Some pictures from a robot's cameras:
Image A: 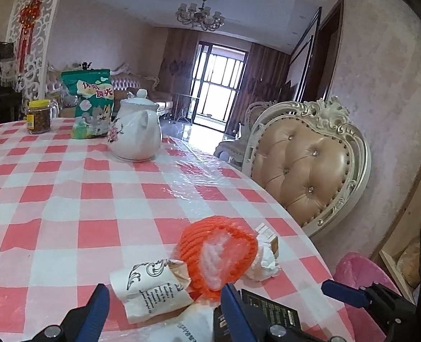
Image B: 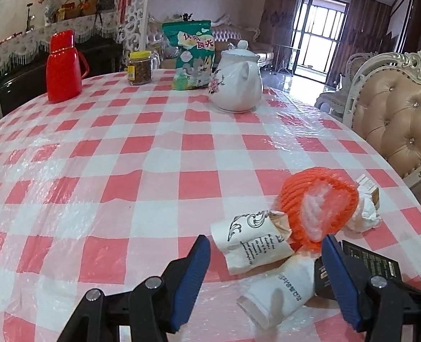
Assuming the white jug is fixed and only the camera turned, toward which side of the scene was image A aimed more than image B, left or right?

right

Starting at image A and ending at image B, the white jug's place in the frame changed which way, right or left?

right

